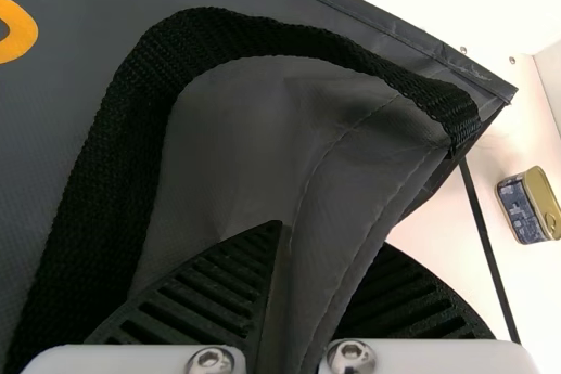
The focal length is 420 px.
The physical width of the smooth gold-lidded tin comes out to 66 mm.
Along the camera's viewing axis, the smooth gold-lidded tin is 542 mm out.
